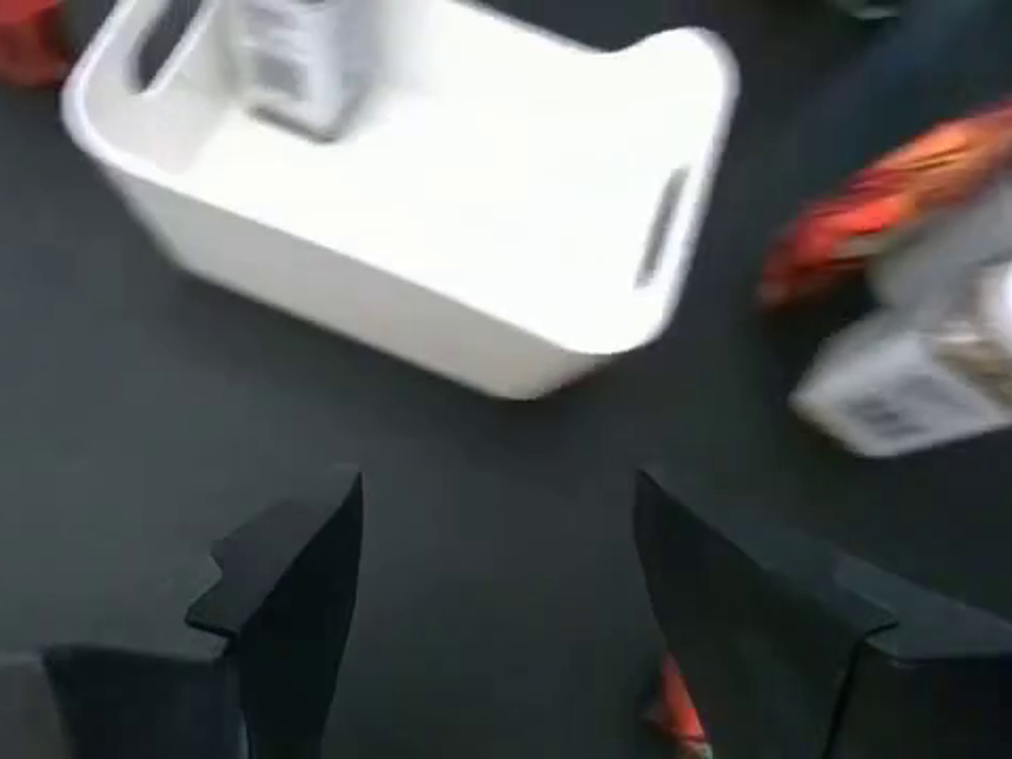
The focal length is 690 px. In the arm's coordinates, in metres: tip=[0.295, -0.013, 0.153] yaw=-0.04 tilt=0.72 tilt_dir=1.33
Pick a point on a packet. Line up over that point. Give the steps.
Packet: at (932, 178)
Spot straight below the gripper: (387, 583)
Gap right in the picture ~ 0.178 m
Gap up in the picture ~ 0.129 m
Picture right, in the arm's axes = (cos(yaw), sin(yaw)) = (cos(-0.04), sin(-0.04)) = (0.999, -0.040)
Picture up, in the arm's axes = (-sin(yaw), cos(yaw)) = (0.040, 0.999)
Move = gap right * picture right + gap up * picture up = 0.178 * (0.999, -0.040) + 0.129 * (0.040, 0.999) = (0.183, 0.122) m
New position = tip + move = (0.295, -0.013) + (0.183, 0.122) = (0.478, 0.109) m
Length of the move = sqrt(0.183**2 + 0.122**2) = 0.220 m
Already lined up (within 0.02 m)? 0.220 >= 0.02, so no
